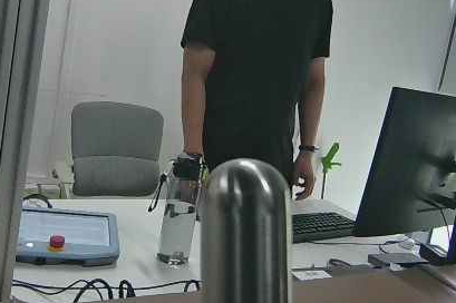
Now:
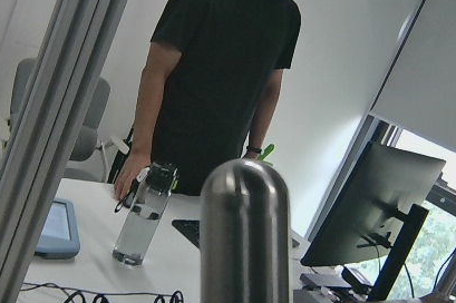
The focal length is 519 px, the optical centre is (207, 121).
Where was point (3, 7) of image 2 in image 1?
[52, 62]
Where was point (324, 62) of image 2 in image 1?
[375, 48]
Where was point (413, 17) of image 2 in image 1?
out of view
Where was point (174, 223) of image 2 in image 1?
hidden
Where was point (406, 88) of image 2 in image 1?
out of view
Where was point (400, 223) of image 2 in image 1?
out of view
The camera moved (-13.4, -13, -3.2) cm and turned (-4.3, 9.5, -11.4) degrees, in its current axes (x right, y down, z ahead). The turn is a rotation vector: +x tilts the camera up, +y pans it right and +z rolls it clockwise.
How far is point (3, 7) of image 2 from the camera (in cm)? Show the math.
Match in image 1: (52, 62)
Lens distortion: small
Without the rotation = (52, 62) rotated by (4.3, -9.5, 11.4) degrees = (-30, -24)
Disparity in x = -30 − 3 = -33 px
Pixels from centre = -30 − 207 = -237 px
Depth = (focal length × move right − pixels from centre × move ahead) / disparity = (519 × (-13.4) − (-237) × (-3.2)) / (-33) = (-6954.6 − 758.4) / (-33) = -7713 / (-33) = 233.7 cm
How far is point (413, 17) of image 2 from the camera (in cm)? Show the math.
Match in image 1: out of view, so can't triangulate
Depth ≈ 298.8 cm
